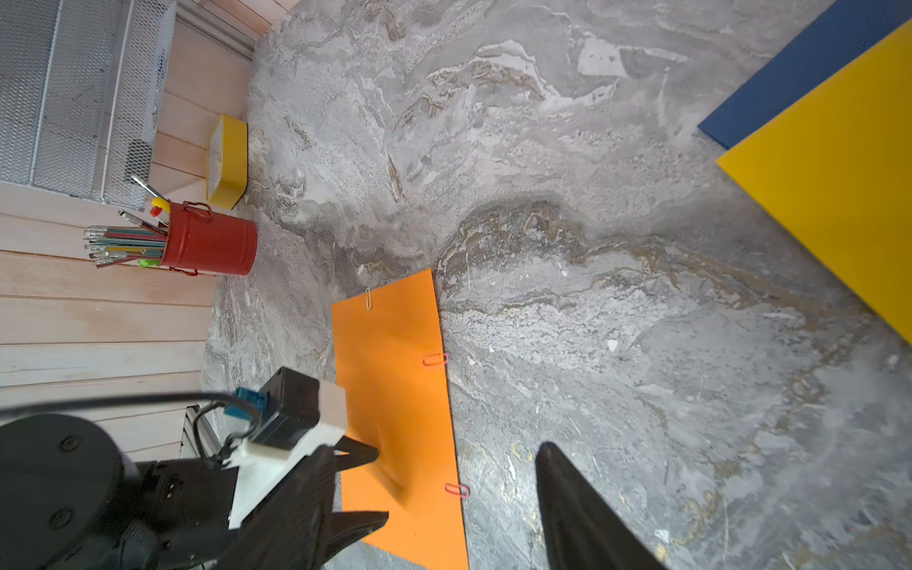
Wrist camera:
L/R of the orange document at pixel x=391, y=373 w.r.t. gripper: left
forward gripper travel left to the orange document at pixel x=391, y=373: 0.165 m
